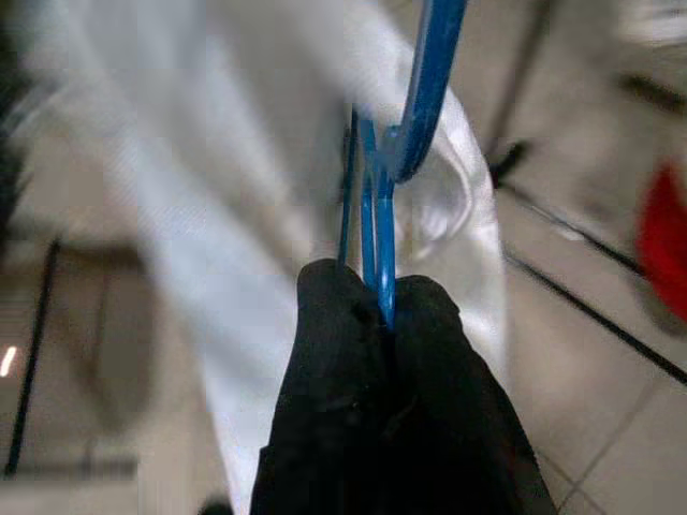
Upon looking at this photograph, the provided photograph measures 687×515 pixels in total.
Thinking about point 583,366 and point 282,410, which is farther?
point 583,366

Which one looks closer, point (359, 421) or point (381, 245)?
point (359, 421)

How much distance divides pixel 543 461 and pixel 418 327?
795 millimetres

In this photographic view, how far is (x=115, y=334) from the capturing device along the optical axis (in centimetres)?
86.9

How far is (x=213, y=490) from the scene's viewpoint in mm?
740

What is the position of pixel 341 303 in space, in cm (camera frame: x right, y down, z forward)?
(-0.1, 0.9, 7.5)

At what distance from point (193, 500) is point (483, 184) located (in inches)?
31.70

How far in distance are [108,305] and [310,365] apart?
3.162 feet

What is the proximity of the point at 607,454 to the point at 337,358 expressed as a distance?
0.86m

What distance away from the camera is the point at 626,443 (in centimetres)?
73.1

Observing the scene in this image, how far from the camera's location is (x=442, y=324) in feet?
0.24

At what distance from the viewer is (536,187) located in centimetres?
95.0

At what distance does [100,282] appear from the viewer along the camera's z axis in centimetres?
91.7

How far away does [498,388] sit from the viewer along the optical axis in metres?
0.07

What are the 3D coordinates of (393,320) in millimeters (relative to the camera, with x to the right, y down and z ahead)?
(8, 11, 75)

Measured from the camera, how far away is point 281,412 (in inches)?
2.39

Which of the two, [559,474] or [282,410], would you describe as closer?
[282,410]
